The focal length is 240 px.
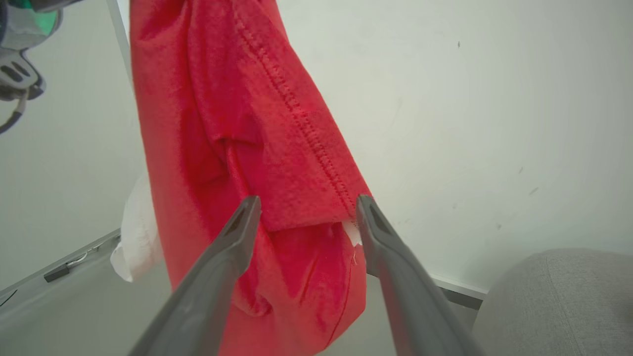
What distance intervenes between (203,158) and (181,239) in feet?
0.18

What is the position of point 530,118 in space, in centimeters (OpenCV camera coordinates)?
(36.5, -13.4, 39.7)

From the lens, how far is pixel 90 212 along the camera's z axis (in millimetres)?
707

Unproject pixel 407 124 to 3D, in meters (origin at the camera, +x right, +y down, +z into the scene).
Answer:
(0.188, -0.151, 0.498)

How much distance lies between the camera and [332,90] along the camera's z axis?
1.777 ft

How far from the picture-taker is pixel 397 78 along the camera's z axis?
0.47 metres

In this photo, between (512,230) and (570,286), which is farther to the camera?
(512,230)

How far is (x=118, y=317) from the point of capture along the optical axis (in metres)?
0.63

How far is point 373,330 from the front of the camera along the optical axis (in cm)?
57.6

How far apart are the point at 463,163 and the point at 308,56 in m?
0.40

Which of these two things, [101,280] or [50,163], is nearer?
[50,163]

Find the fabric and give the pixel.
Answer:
(237,123)

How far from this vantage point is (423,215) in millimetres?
567

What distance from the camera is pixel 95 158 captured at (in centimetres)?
68.4

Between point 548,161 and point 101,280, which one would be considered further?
point 101,280

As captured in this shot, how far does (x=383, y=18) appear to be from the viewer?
43.6cm

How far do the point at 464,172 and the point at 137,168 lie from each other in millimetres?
949

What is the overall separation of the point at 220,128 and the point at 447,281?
2.115 ft
